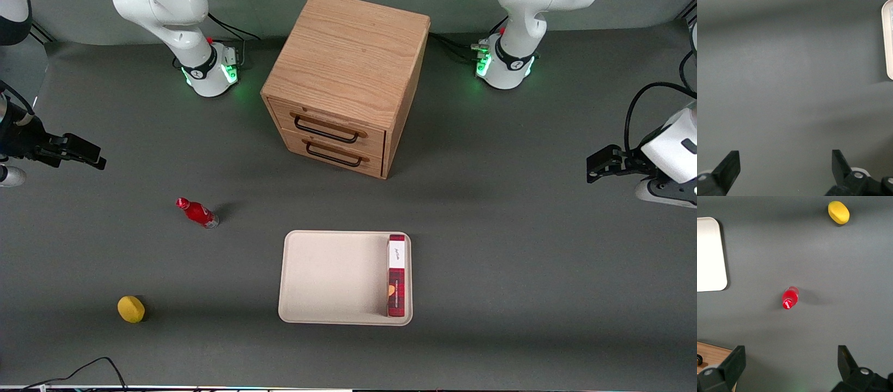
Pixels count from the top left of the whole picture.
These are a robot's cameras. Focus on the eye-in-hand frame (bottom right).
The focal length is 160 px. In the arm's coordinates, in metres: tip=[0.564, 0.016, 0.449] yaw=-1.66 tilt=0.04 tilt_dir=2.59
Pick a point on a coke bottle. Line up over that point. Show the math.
Coke bottle: pixel (789, 297)
Spot straight below the gripper: (800, 288)
Error right in the image ~ -0.028 m
Error up in the image ~ -0.011 m
Image right, in the arm's axes = (cos(yaw), sin(yaw)) = (cos(-1.66), sin(-1.66)) = (-0.089, -0.996)
Image up, in the arm's axes = (-sin(yaw), cos(yaw)) = (0.996, -0.089)
Move = error right * image right + error up * image up = -0.028 * (-0.089, -0.996) + (-0.011) * (0.996, -0.089) = (-0.008, 0.029) m
Goal = tip + move = (0.564, 0.016) + (-0.008, 0.029) = (0.556, 0.045) m
Distance to move = sqrt((-0.008)**2 + 0.029**2) = 0.030 m
Lined up already (within 0.02 m)? 0.030 >= 0.02, so no
